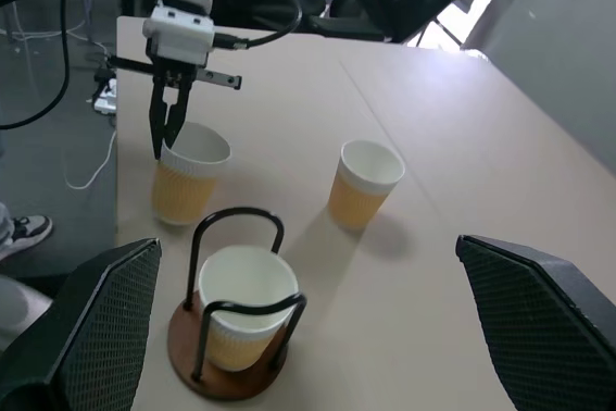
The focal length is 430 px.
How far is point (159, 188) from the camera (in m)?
0.419
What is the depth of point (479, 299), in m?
0.095
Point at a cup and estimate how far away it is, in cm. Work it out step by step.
Pixel: (356, 194)
Endpoints: (332, 217), (383, 146)
Size in the image = √((383 − 332)² + (217 − 146)²) = 87 px
True size ≈ 9.8 cm
Distance from the camera = focal length × true size ÷ size in the image = 430 × 9.8 ÷ 87 = 48.4 cm
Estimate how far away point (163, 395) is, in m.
0.337
